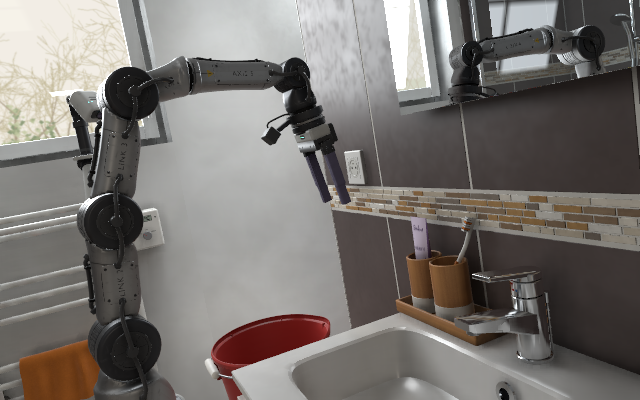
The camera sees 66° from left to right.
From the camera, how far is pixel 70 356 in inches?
68.88

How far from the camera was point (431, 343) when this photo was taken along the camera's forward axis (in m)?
0.86

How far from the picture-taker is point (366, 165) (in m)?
1.19

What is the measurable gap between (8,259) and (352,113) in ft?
4.46

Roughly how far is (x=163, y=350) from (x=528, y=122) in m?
1.70

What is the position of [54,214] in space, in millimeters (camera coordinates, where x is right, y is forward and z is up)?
(-934, 1725, -51)

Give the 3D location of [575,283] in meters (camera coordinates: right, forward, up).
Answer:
(0.367, 0.704, -0.120)

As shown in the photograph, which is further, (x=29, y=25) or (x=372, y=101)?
(x=29, y=25)

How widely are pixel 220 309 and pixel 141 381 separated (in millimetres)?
1359

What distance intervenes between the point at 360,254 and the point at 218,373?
0.47m

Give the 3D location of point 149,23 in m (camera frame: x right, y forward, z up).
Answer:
(-0.656, 1.886, 0.679)

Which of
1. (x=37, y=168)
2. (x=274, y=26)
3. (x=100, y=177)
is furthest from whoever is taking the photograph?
(x=274, y=26)

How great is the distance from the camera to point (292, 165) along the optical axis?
7.046ft

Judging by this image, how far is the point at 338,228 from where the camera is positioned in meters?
1.41

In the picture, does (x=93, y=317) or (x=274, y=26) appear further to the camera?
(x=274, y=26)

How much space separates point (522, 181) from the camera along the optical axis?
75.5 centimetres

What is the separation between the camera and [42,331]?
5.841ft

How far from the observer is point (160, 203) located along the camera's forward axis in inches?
75.95

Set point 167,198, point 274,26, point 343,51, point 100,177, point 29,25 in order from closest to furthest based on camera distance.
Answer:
1. point 100,177
2. point 343,51
3. point 167,198
4. point 274,26
5. point 29,25

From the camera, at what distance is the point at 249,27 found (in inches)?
80.51

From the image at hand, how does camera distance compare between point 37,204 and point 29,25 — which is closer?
point 37,204

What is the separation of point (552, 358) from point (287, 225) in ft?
4.99

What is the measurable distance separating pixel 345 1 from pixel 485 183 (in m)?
0.56
